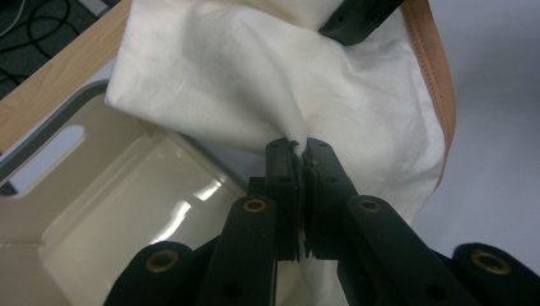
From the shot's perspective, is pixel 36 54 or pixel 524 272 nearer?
pixel 524 272

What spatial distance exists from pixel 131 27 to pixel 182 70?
0.039 meters

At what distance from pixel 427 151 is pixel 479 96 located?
0.232 m

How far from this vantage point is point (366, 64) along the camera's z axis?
0.392ft

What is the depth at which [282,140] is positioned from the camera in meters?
0.102

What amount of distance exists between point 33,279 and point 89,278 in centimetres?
4.5

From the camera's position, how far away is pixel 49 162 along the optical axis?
301 millimetres

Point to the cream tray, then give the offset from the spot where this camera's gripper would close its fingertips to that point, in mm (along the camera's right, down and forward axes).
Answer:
(96,216), offset (-183, 55, 160)

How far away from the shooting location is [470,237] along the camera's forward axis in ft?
0.807

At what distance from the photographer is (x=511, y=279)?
52mm

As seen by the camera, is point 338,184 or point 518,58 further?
point 518,58

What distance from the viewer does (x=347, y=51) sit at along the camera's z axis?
123 millimetres

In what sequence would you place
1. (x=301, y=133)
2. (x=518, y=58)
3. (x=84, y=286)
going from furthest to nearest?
(x=518, y=58), (x=84, y=286), (x=301, y=133)

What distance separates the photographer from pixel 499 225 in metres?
0.247

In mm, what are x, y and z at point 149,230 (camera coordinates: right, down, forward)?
(-115, 73, 262)

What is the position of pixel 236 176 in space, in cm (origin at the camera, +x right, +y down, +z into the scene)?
(-3.5, 2.4, 28.3)

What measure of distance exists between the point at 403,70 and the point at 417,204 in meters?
0.073

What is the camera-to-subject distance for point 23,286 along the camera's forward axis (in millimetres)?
235
